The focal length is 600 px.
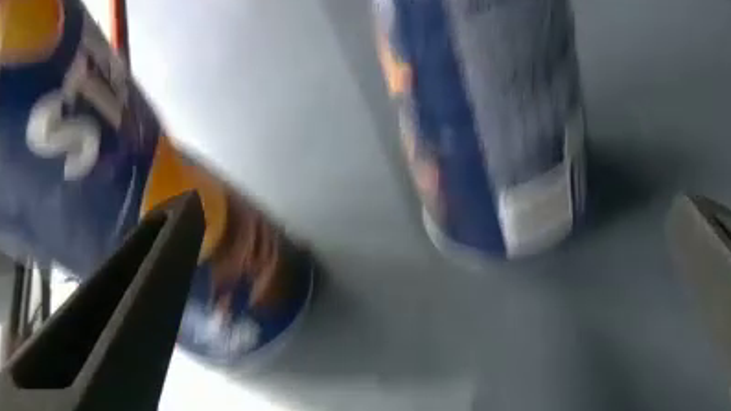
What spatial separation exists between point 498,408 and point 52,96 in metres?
0.160

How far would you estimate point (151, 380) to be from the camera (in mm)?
100

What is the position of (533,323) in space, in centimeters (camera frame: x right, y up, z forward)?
(6.0, -4.2, 21.2)

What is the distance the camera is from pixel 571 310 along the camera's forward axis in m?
0.210

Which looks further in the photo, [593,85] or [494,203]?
[593,85]

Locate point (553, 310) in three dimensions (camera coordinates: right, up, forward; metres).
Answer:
(0.067, -0.038, 0.212)

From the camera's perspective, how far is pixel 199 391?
240 mm

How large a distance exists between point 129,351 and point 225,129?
0.761 feet

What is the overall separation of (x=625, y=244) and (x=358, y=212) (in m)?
0.108

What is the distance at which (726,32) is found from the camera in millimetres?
256

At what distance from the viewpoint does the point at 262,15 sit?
0.357 m

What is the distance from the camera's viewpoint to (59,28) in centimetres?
13.3

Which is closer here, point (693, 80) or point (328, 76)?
point (693, 80)

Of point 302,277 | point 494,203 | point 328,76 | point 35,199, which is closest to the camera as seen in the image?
point 35,199

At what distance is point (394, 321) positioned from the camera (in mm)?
229

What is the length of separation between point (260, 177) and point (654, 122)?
0.574 feet

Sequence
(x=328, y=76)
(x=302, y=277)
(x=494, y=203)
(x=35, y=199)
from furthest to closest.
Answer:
(x=328, y=76)
(x=302, y=277)
(x=494, y=203)
(x=35, y=199)

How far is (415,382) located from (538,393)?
0.141 ft

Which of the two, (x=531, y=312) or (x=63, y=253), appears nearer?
(x=63, y=253)

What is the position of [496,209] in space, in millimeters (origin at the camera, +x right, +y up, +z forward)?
(42, -1, 190)

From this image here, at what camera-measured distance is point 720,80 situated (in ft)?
0.799

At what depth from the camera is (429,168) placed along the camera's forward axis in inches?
7.39

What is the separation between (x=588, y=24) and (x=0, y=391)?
0.904ft
